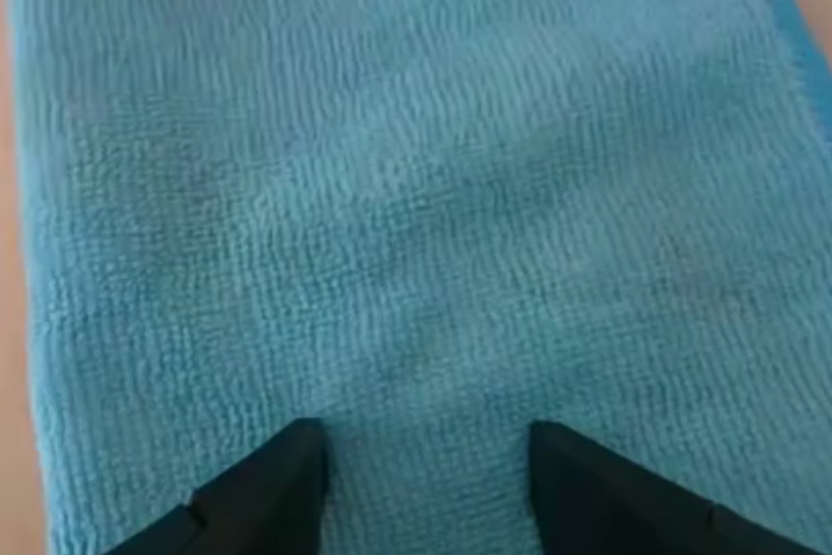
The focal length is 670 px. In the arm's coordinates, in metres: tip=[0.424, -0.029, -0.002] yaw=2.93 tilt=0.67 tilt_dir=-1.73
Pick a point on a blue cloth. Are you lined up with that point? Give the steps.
Blue cloth: pixel (449, 197)
Where the gripper would land, going straight down: (427, 449)
Offset right in the picture ≈ 0.004 m
Offset up in the picture ≈ 0.040 m
Picture right, in the arm's axes = (cos(yaw), sin(yaw)) = (cos(2.93), sin(2.93)) = (-0.978, 0.210)
Picture up, in the arm's axes = (-sin(yaw), cos(yaw)) = (-0.210, -0.978)
Move = offset right × picture right + offset up × picture up = 0.004 × (-0.978, 0.210) + 0.040 × (-0.210, -0.978) = (-0.012, -0.038) m
Target = tip + move = (0.424, -0.029) + (-0.012, -0.038) = (0.412, -0.067) m
Length of the move = √((-0.012)² + (-0.038)²) = 0.040 m
Lined up (within 0.02 m)? 0.040 ≥ 0.02, so no
